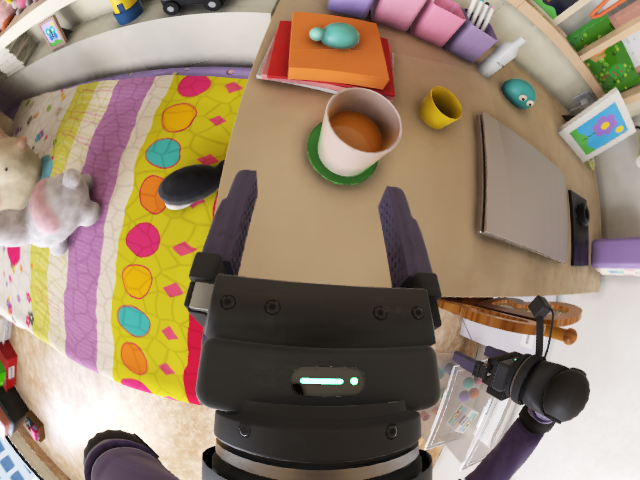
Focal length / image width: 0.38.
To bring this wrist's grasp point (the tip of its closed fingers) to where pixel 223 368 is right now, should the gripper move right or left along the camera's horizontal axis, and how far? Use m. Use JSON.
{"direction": "left", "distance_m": 0.025}

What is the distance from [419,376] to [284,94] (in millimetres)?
364

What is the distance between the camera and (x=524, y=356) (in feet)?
0.689

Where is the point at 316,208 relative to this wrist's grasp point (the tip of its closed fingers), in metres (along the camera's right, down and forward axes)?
(-0.005, -0.013, 0.182)

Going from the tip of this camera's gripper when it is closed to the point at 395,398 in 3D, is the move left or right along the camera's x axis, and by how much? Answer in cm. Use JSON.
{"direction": "right", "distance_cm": 1.9}

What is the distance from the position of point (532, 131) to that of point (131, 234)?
1.061 meters

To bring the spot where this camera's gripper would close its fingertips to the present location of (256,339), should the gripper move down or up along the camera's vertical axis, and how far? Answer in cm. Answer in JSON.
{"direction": "down", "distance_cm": 5.4}

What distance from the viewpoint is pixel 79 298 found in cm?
44.8

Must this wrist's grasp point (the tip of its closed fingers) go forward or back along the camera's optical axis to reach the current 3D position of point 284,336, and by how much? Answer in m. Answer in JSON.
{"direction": "back", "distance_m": 0.066}

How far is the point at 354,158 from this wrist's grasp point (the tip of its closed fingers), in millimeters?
129

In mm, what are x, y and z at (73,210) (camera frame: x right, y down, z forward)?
(-602, -72, 374)

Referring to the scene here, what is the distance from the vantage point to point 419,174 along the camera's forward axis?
1.109 feet

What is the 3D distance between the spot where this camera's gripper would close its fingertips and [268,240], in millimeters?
185

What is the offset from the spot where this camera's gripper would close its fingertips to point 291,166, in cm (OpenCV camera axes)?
(-3.8, -6.8, 17.9)

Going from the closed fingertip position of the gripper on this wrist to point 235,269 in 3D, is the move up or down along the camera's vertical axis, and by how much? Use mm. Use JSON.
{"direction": "down", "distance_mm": 39}

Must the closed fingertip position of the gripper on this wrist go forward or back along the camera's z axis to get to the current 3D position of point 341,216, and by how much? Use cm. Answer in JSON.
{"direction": "forward", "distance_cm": 18.7}

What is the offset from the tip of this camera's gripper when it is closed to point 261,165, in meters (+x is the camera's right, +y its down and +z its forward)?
(-0.077, -0.069, 0.173)

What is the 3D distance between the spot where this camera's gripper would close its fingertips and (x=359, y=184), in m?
0.206

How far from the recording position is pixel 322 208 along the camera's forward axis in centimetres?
31.1

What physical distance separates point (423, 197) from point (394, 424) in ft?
1.123
